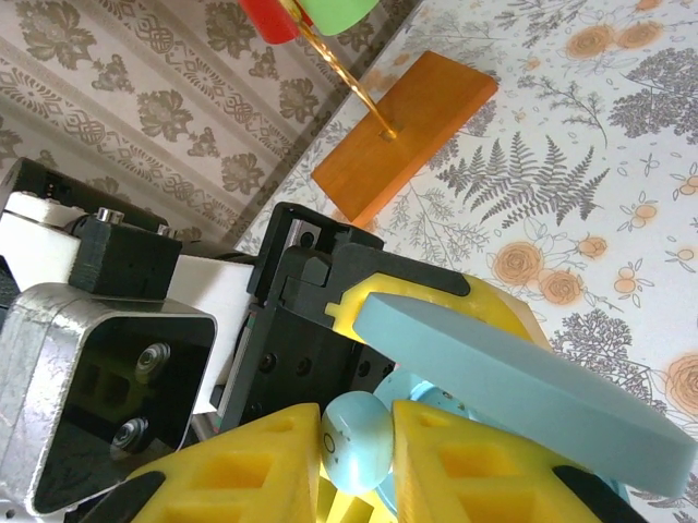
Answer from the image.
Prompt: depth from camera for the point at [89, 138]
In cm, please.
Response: 51.9 cm.

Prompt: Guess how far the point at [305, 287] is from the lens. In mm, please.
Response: The point at [305, 287] sits about 125 mm away.

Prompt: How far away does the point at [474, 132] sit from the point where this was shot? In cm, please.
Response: 44.5 cm.

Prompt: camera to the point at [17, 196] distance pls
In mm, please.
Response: Around 104 mm.

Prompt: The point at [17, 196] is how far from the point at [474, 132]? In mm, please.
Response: 418 mm

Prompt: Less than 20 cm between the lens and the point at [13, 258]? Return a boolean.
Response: true

